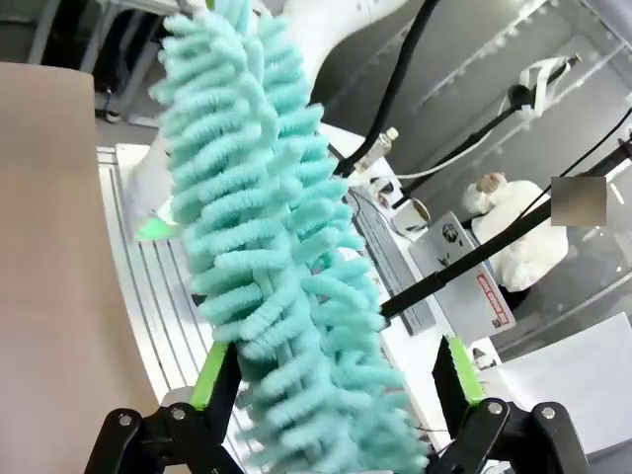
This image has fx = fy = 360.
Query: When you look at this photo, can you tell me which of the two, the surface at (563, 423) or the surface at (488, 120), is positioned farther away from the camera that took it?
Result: The surface at (488, 120)
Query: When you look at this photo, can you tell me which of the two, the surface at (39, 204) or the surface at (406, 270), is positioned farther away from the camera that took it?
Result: The surface at (406, 270)
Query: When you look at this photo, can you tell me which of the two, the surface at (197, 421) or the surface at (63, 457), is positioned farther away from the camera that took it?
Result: The surface at (63, 457)
